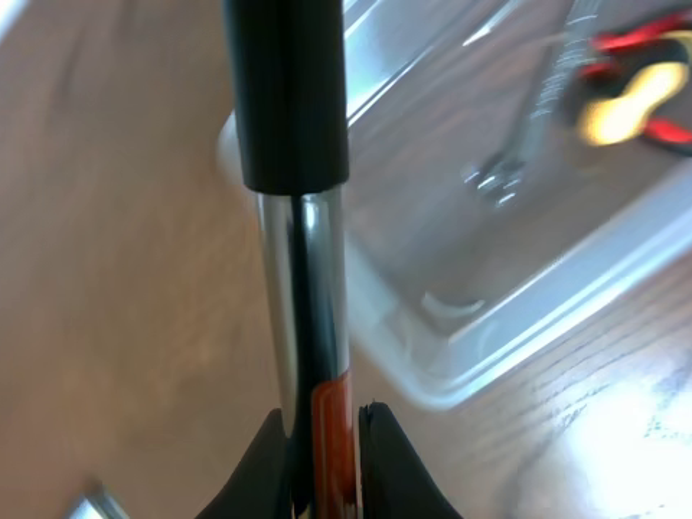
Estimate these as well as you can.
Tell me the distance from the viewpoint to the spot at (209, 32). 35.8 cm
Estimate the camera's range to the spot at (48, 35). 39.6 cm
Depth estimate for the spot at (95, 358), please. 39.0 cm
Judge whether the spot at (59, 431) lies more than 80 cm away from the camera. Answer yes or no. no
